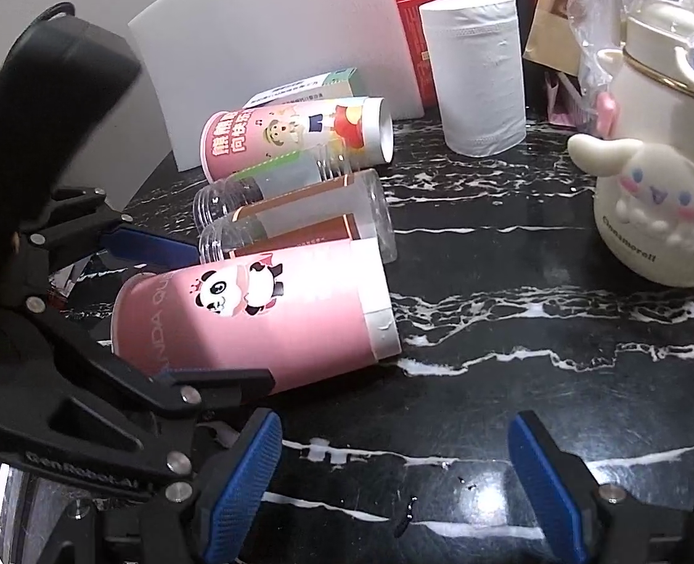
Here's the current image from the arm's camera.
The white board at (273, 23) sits 333 mm from the camera.
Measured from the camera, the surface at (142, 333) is 166 mm away.
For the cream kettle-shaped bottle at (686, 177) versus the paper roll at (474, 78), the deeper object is the paper roll.
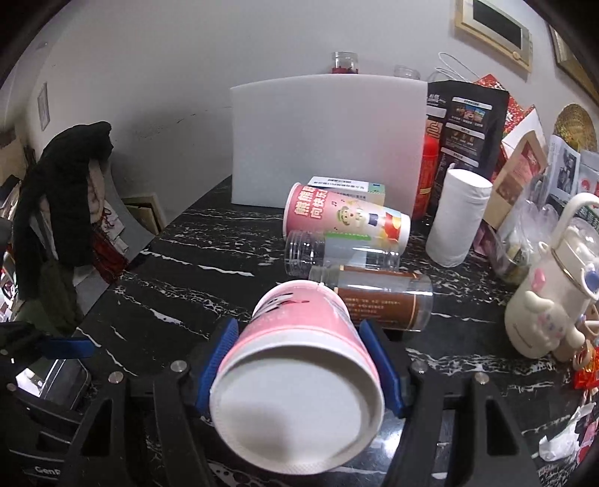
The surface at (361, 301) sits 195 mm from the camera.
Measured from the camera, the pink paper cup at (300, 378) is 69 mm away.
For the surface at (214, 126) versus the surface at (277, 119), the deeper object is the surface at (214, 126).
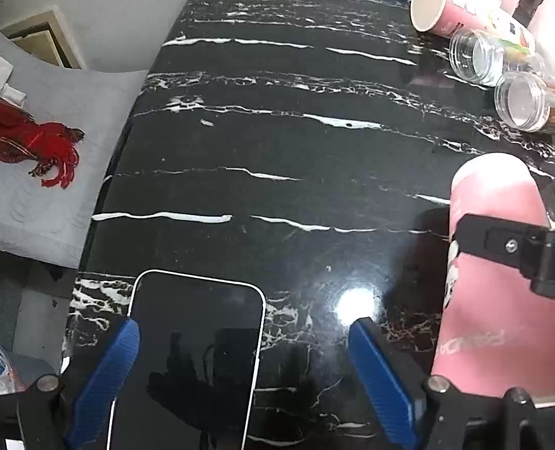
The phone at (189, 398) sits 141 mm from the camera.
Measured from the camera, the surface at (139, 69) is 726 mm away.
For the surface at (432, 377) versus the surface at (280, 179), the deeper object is the surface at (280, 179).
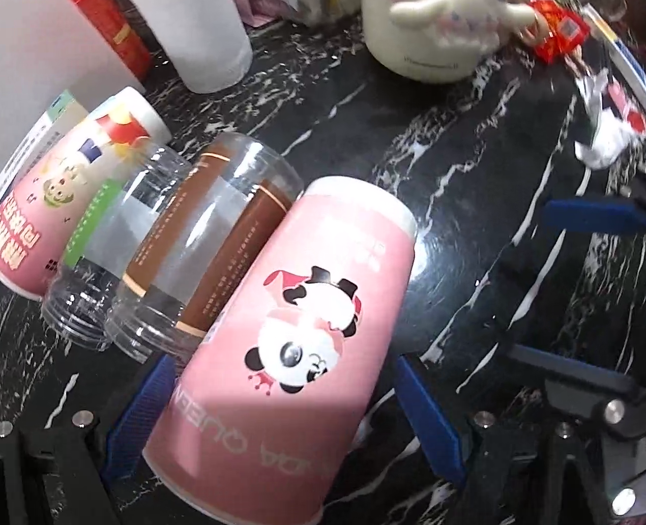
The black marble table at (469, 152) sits 195 mm from the camera.
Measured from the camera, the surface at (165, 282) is 127 mm away.
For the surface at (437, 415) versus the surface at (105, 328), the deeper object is the surface at (105, 328).
